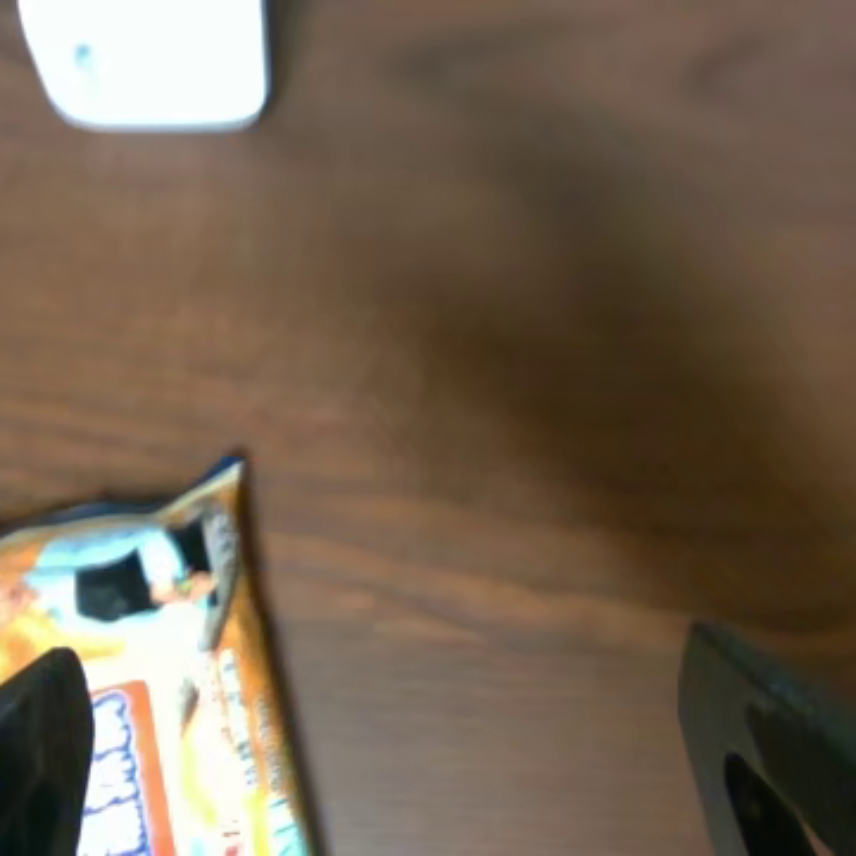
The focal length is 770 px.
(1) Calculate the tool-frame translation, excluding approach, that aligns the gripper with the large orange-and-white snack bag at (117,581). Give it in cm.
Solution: Move the gripper 8.4 cm to the left and 8.3 cm down.
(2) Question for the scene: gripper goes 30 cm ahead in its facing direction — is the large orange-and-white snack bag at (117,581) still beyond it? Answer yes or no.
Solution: no
